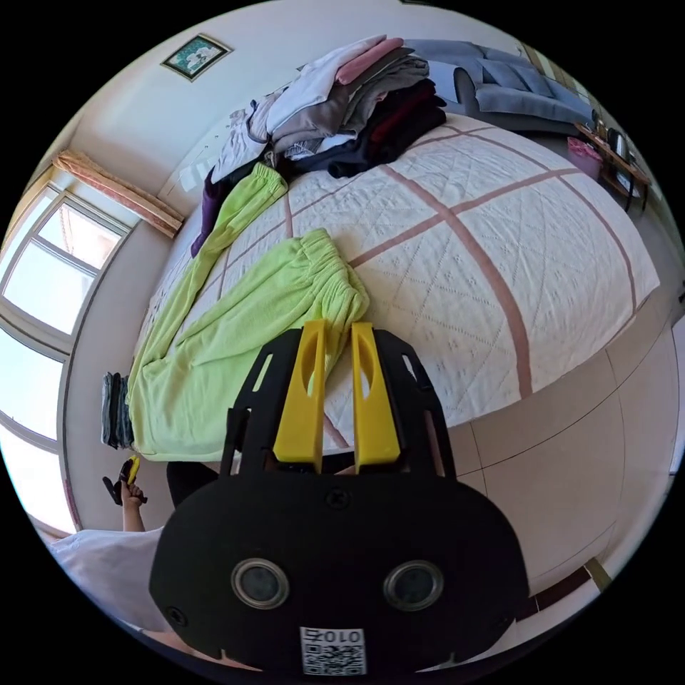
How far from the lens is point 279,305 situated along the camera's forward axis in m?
0.223

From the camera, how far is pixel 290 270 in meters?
0.227

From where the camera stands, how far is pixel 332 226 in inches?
9.31

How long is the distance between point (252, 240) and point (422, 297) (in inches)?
14.87

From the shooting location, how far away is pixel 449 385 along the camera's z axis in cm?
14.7

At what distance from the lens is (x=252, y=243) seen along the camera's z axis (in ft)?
1.154

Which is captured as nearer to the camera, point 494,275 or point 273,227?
point 494,275

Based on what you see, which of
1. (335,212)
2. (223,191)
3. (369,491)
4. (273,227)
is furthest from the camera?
(223,191)

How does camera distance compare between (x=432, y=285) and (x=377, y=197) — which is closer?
(x=432, y=285)

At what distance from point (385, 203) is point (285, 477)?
27.3 cm

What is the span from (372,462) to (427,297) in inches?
5.38

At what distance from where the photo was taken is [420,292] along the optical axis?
0.156 metres

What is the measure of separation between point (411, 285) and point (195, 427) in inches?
15.75

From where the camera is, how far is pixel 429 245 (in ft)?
0.521

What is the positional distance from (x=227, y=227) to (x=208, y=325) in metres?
0.299

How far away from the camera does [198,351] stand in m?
0.305

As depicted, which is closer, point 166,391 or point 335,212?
point 335,212

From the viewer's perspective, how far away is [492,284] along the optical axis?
12.6 centimetres

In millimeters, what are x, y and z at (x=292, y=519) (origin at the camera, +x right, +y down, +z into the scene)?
(-13, 44, 40)

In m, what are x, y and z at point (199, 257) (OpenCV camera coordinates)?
(-0.363, -0.233, 0.392)

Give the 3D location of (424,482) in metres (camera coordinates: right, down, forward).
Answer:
(0.024, 0.038, 0.047)

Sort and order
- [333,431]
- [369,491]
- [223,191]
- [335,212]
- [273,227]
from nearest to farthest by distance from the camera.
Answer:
[369,491], [333,431], [335,212], [273,227], [223,191]

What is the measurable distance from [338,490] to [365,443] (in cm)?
2.0
